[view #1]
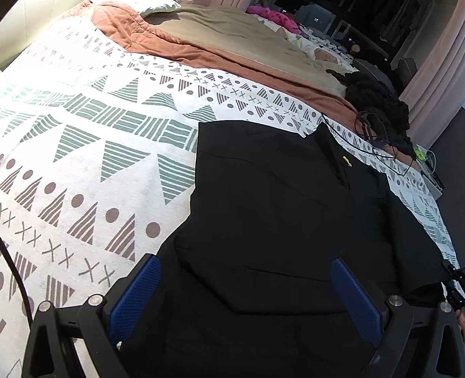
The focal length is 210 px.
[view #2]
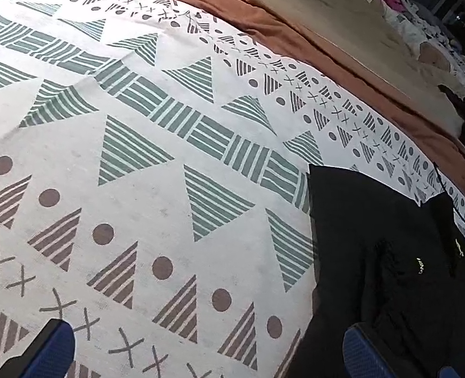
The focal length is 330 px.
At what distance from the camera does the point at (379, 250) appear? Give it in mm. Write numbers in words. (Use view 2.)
Three hundred four millimetres.

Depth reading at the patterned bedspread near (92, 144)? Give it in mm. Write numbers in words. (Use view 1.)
Two hundred twenty-nine millimetres.

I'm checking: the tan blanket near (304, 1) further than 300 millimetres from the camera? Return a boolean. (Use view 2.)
True

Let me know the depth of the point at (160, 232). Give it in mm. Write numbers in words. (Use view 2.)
Two hundred twenty-seven millimetres.

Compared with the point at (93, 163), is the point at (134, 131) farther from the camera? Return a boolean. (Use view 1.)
True

